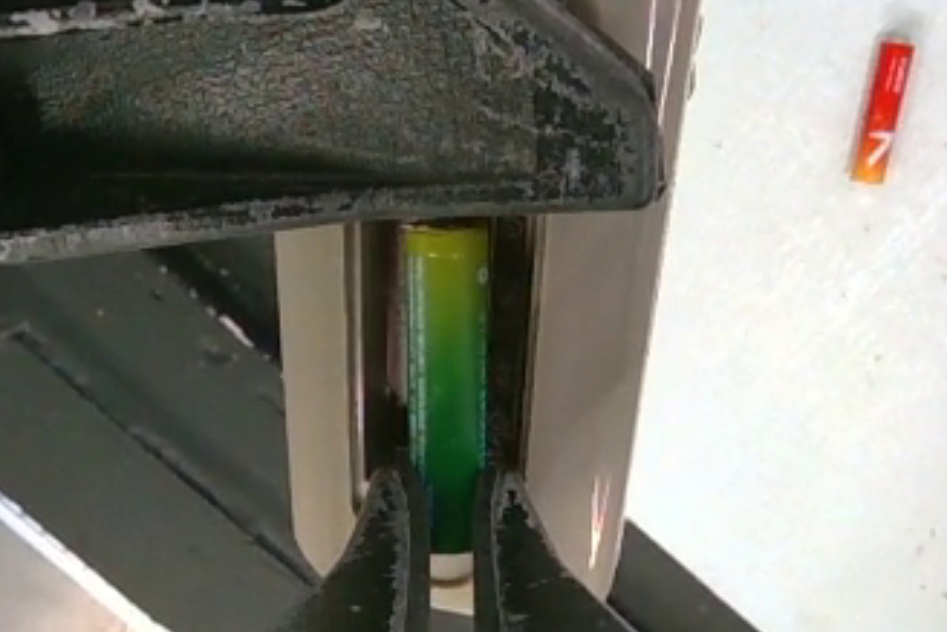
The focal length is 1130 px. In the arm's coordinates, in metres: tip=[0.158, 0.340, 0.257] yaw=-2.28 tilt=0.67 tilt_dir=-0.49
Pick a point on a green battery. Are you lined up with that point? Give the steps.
Green battery: at (443, 255)
Going straight down, the gripper lands at: (590, 246)
Error right in the image: about 0.001 m
Error up in the image: about 0.033 m
Image right, in the arm's axes = (cos(yaw), sin(yaw)) = (cos(-2.28), sin(-2.28)) = (-0.651, -0.759)
Image up, in the arm's axes = (-sin(yaw), cos(yaw)) = (0.759, -0.651)
Move = error right * image right + error up * image up = 0.001 * (-0.651, -0.759) + 0.033 * (0.759, -0.651) = (0.024, -0.022) m
Target = tip + move = (0.158, 0.340) + (0.024, -0.022) = (0.182, 0.318) m
Distance to move = sqrt(0.024^2 + (-0.022)^2) = 0.033 m
Lined up (within 0.02 m)? 0.033 >= 0.02, so no
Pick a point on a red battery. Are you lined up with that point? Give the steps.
Red battery: at (893, 53)
Going straight down, the gripper lands at: (590, 246)
Error right in the image: about 0.091 m
Error up in the image: about 0.061 m
Image right, in the arm's axes = (cos(yaw), sin(yaw)) = (cos(-2.28), sin(-2.28)) = (-0.651, -0.759)
Image up, in the arm's axes = (-sin(yaw), cos(yaw)) = (0.759, -0.651)
Move = error right * image right + error up * image up = 0.091 * (-0.651, -0.759) + 0.061 * (0.759, -0.651) = (-0.013, -0.109) m
Target = tip + move = (0.158, 0.340) + (-0.013, -0.109) = (0.145, 0.231) m
Distance to move = sqrt((-0.013)^2 + (-0.109)^2) = 0.110 m
Lined up (within 0.02 m)? 0.110 >= 0.02, so no
